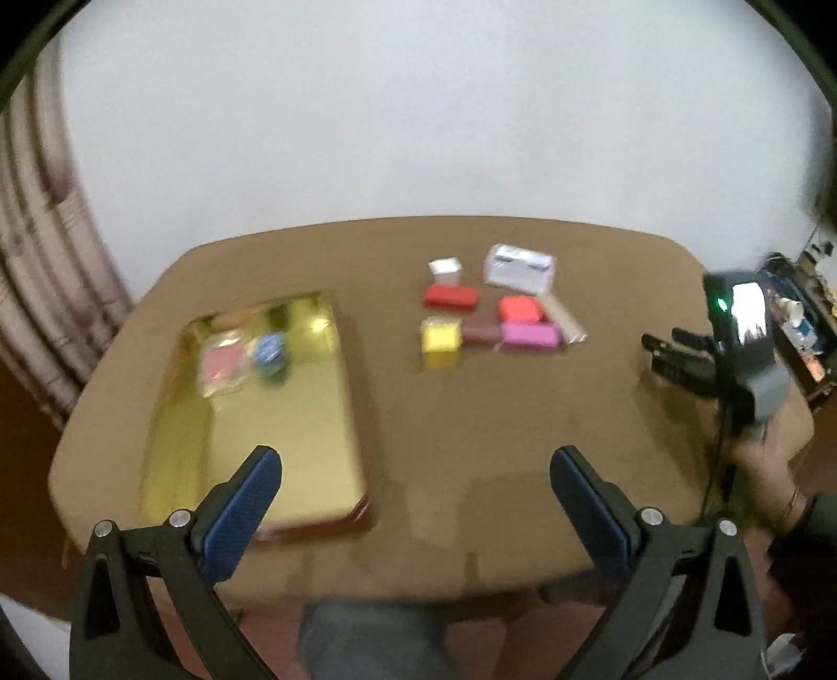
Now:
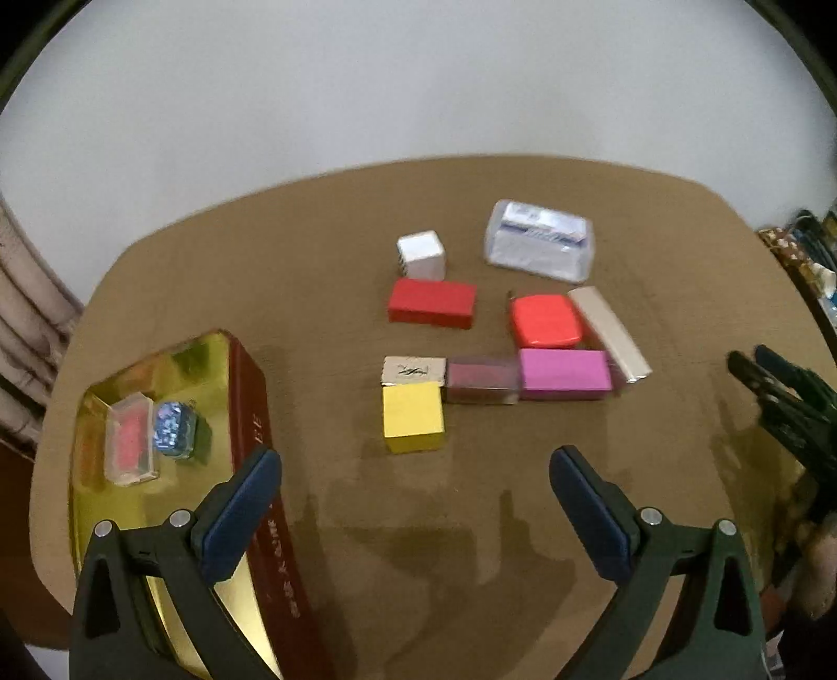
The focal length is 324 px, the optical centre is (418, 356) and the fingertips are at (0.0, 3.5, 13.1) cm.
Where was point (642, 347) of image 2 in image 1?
[581, 324]
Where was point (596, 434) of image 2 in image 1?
[547, 367]
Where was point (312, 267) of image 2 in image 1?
[368, 273]
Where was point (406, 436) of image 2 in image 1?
[436, 351]
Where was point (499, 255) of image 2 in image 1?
[494, 276]
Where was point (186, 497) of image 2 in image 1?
[268, 407]
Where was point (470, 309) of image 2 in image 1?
[474, 302]
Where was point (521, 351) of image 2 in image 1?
[504, 324]
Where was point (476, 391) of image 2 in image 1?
[477, 339]
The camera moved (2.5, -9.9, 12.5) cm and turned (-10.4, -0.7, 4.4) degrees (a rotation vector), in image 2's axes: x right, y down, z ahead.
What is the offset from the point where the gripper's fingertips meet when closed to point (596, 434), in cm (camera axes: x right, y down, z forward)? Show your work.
Match in image 1: (547, 367)
Lens distortion: too large to triangulate
Depth ≈ 17.1 cm
Right of the camera ≈ 10.8 cm
Down from the camera ≈ 4.8 cm
Offset = (right, down, depth) - fingertips = (10.8, 4.8, 17.1) - (0.0, 3.5, 13.1) = (10.8, 1.3, 4.0) cm
Would closing now pinch that exact spot? no
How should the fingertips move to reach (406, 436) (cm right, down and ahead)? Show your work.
Match in image 1: (436, 351)
Lens distortion: small
Corrected for the turn = (436, 351) rotated by (10.4, 0.7, -4.4) degrees = (438, 290)
Parallax in y = 290 - 436 = -146 px
Pixels from centre = 290 - 356 = -66 px
Depth = (focal length × move down - pixels from centre × move ahead) / parallax = (324 × (-9.9) - (-66) × 12.5) / (-146) = (-3207.6 - (-825)) / (-146) = -2382.6 / (-146) = 16.3 cm
Right of the camera = (x - centre x) × depth / focal length = (406 - 418) × 16.3 / 324 = -0.6 cm
Down from the camera = (y - centre y) × depth / focal length = (436 - 356) × 16.3 / 324 = 4.0 cm
Offset = (right, down, depth) - fingertips = (-0.6, 4.0, 16.3) - (0.0, 3.5, 13.1) = (-0.6, 0.5, 3.2) cm
Would closing now pinch that exact spot? no
